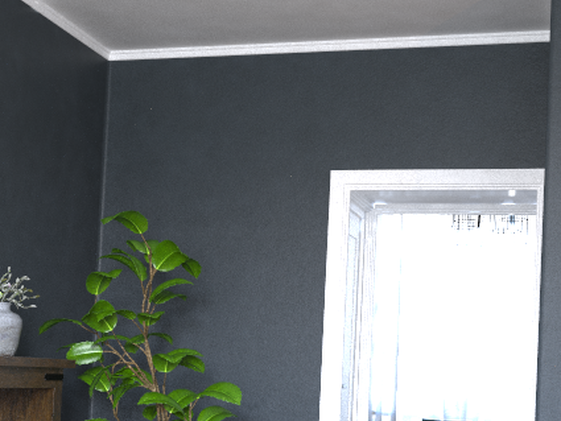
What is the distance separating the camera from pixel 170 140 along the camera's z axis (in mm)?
6810

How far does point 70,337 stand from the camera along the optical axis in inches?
253

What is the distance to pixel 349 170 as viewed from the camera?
21.3ft

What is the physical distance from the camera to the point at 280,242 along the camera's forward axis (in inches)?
259

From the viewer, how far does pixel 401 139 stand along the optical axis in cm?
650

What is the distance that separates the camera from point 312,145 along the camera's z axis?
661 cm

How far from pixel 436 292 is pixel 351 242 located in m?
3.97

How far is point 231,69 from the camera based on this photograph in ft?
22.3

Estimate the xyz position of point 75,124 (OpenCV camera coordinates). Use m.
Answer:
(-1.14, -0.48, 6.50)

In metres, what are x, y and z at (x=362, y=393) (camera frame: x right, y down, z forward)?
(0.50, 1.13, 7.26)

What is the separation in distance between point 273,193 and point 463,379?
15.3ft

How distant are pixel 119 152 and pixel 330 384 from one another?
1.85 meters

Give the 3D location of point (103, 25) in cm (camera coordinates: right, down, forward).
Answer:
(-97, -101, 644)

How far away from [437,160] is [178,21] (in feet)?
5.14

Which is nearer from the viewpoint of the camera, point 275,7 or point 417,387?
point 275,7

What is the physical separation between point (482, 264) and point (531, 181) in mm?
4585

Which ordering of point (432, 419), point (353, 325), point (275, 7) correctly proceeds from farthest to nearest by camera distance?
point (432, 419) > point (353, 325) > point (275, 7)

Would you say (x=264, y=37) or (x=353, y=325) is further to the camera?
(x=353, y=325)

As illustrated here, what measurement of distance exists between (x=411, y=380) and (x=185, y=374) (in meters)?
4.57

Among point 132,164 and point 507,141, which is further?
point 132,164

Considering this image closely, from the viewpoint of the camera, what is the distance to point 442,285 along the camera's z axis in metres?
10.8

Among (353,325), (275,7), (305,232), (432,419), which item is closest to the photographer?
(275,7)

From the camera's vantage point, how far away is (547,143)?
5.18 m
